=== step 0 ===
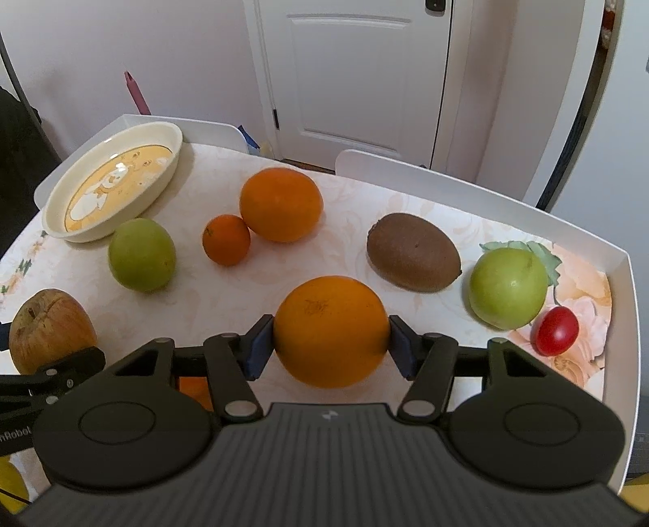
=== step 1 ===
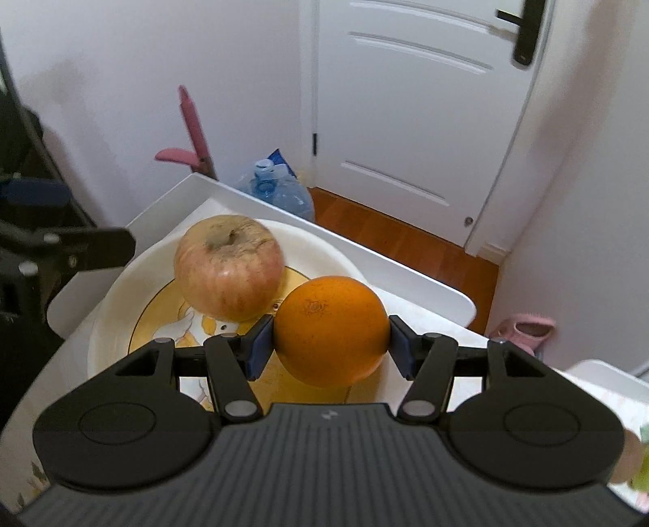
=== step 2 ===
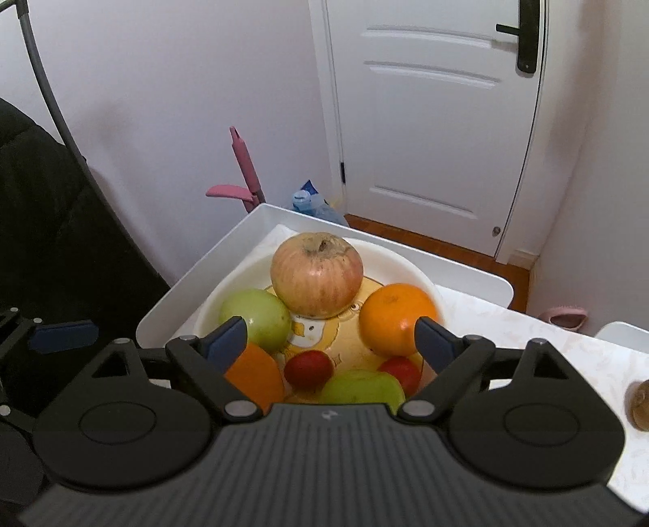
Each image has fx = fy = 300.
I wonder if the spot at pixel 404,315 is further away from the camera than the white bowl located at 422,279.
Nope

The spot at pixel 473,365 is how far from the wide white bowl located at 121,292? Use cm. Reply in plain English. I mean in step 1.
Around 22.0 cm, point to point.

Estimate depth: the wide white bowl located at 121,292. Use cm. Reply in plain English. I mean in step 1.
Approximately 18.2 cm.

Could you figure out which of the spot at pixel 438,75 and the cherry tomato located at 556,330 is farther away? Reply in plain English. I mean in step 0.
The spot at pixel 438,75 is further away.

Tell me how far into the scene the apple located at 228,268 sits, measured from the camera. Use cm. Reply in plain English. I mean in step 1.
Depth: 16.0 cm.

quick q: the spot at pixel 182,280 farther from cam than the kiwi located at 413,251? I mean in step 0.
Yep

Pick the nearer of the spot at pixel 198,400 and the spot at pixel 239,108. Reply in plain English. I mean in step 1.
The spot at pixel 198,400 sits closer.

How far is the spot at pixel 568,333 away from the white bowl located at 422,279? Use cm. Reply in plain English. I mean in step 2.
Around 15.8 cm.

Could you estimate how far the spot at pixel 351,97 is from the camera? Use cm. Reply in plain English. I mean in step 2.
I'd estimate 107.7 cm.

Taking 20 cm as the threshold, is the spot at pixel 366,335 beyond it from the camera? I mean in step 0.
Nope

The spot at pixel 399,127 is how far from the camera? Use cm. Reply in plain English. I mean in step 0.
Roughly 111.0 cm.

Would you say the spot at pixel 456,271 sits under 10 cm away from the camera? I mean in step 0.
Nope

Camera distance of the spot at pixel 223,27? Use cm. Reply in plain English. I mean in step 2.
Maybe 62.5 cm.

